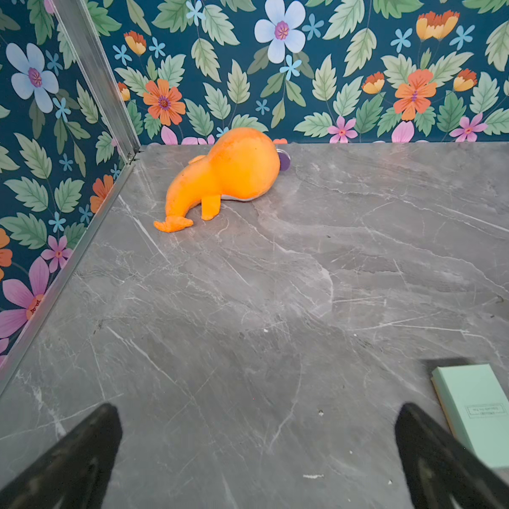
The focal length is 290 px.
Measured from the fingertips, the mint-green box at (486, 428) is 26.9 cm away.
Centering the tool tip on the orange plush toy calls for a sideways translation of 4.2 cm to the left.
The fingertips would draw even with the orange plush toy after a forward move of 38.5 cm.
